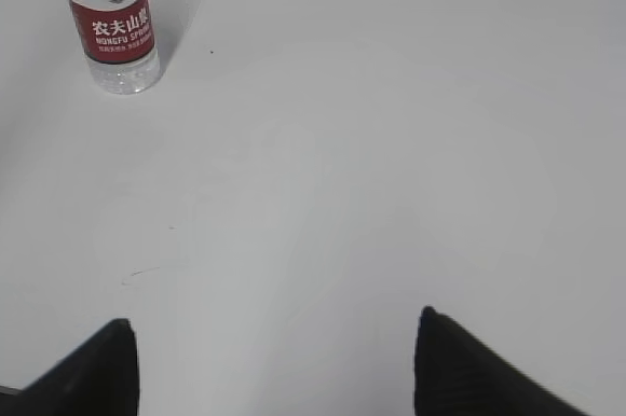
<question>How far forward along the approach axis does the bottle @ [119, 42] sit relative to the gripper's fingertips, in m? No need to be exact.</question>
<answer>0.39</answer>
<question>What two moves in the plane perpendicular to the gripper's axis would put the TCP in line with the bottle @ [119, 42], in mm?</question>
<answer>128 to the left and 38 up</answer>
